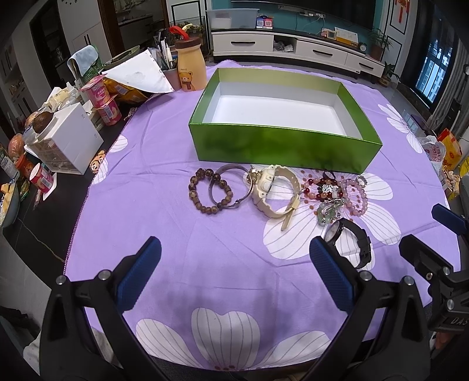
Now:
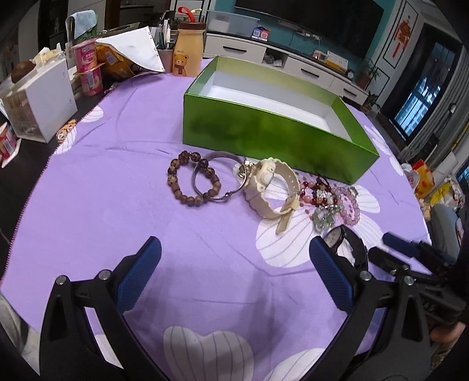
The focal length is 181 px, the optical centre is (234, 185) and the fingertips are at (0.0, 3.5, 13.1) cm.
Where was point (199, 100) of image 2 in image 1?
[202, 127]
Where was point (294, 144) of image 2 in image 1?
[298, 146]
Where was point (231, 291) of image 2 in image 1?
[242, 280]
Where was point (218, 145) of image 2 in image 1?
[229, 157]
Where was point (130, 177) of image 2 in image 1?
[159, 196]
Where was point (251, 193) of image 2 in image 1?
[256, 199]
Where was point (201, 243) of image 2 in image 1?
[218, 243]
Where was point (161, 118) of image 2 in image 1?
[177, 139]
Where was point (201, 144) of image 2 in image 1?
[214, 159]
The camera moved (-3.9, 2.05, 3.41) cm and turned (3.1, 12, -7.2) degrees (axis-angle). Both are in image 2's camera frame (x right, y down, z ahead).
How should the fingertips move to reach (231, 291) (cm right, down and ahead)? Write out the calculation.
Same point in image 1: (242, 280)
Lens distortion: significant, but it mostly cancels in the depth
With the camera's turn undone = (242, 280) rotated by (-3.1, -12, 7.2) degrees = (190, 293)
Disparity in x = 190 − 231 = -41 px
Pixels from centre = 190 − 234 = -44 px
Depth = (focal length × move right − pixels from centre × move ahead) / disparity = (181 × (-3.9) − (-44) × 3.41) / (-41) = (-705.9 − (-150.04)) / (-41) = -555.86 / (-41) = 13.6 cm
Right of the camera ≈ -0.3 cm
Down from the camera ≈ 9.0 cm
Offset = (right, down, depth) − fingertips = (-0.3, 9.0, 13.6) − (0.0, 3.5, 13.1) = (-0.3, 5.5, 0.5) cm
Between the fingers? no
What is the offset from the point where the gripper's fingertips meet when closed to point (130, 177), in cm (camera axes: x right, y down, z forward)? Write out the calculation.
Same point in image 1: (159, 196)
Lens distortion: too large to triangulate
Depth by eye ≈ 18.0 cm
Right of the camera ≈ -11.7 cm
Down from the camera ≈ -1.0 cm
Offset = (right, down, depth) − fingertips = (-11.7, -1.0, 18.0) − (0.0, 3.5, 13.1) = (-11.7, -4.5, 4.9) cm
Between the fingers? no
